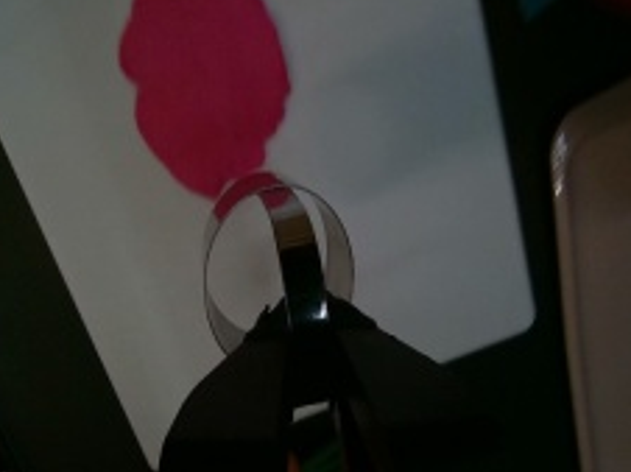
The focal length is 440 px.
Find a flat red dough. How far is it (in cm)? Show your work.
Location: (208, 54)
Edge pixels: (137, 95), (275, 26)
Apparent span = sqrt((275 - 137)^2 + (95 - 26)^2) = 154 px
True span: about 8.3 cm
Depth = focal length * true span / apparent span = 440 * 8.3 / 154 = 23.7 cm
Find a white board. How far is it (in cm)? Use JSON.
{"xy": [397, 110], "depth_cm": 24.0}
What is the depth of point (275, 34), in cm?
23.5
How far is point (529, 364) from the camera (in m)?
0.271
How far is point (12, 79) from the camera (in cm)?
25.1
